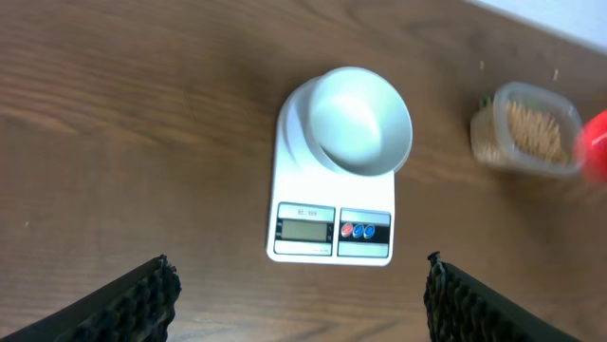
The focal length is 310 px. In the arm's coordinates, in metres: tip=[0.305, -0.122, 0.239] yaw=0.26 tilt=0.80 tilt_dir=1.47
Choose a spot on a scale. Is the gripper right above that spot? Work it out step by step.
Scale: pixel (332, 207)
Where the gripper would land: (223, 264)
Error right in the image ≈ 0.113 m
Error up in the image ≈ 0.062 m
Image right, in the arm's axes = (cos(yaw), sin(yaw)) = (cos(0.26), sin(0.26)) = (0.966, 0.257)
Image up, in the arm's axes = (-sin(yaw), cos(yaw)) = (-0.257, 0.966)
Move = error right * image right + error up * image up = 0.113 * (0.966, 0.257) + 0.062 * (-0.257, 0.966) = (0.093, 0.089) m
Goal = tip + move = (0.305, -0.122) + (0.093, 0.089) = (0.398, -0.033) m
Length of the move = sqrt(0.093^2 + 0.089^2) = 0.129 m
Lined up (within 0.02 m)? 0.129 >= 0.02, so no
